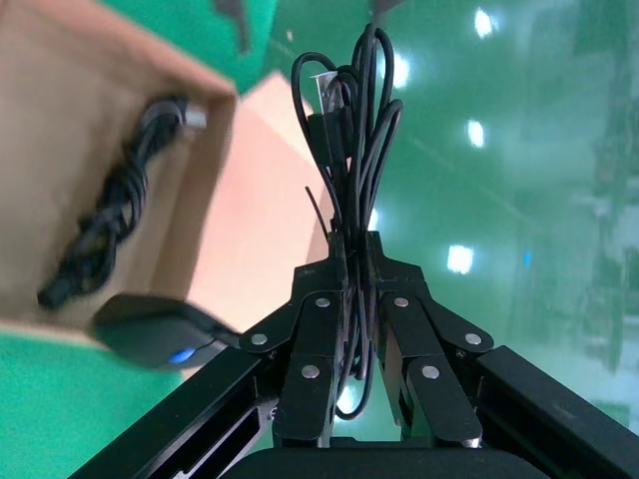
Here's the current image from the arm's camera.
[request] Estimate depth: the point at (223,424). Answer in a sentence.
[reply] I'd estimate 8.7 centimeters.
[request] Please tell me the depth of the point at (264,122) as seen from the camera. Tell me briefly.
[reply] Close to 46.6 centimeters.
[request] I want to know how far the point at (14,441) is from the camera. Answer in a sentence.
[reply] I'd estimate 32.6 centimeters.
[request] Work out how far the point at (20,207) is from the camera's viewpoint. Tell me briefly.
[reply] Maybe 33.7 centimeters.
